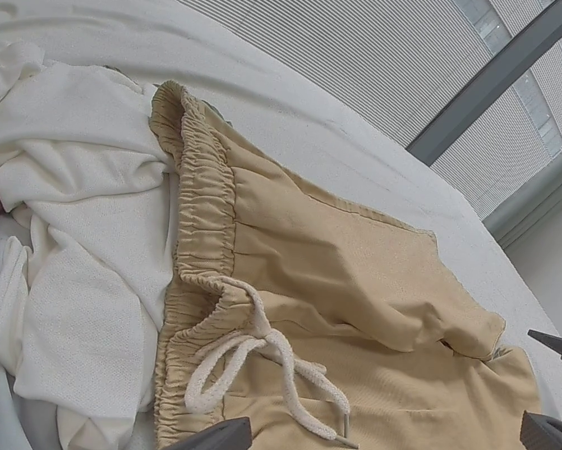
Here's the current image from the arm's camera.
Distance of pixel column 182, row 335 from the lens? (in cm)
12.6 cm or so.

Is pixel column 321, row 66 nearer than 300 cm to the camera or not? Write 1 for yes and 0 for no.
1

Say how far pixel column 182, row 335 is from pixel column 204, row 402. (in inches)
Close to 1.2 in.

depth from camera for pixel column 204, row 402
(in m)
Close to 0.113 m.

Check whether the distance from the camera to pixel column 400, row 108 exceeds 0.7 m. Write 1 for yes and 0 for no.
1

